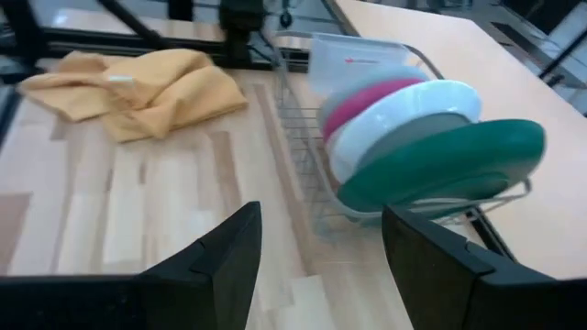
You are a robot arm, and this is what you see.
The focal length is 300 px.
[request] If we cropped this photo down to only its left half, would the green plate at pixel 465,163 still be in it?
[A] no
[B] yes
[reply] A
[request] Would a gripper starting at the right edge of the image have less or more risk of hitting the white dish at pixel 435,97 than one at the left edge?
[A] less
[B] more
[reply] B
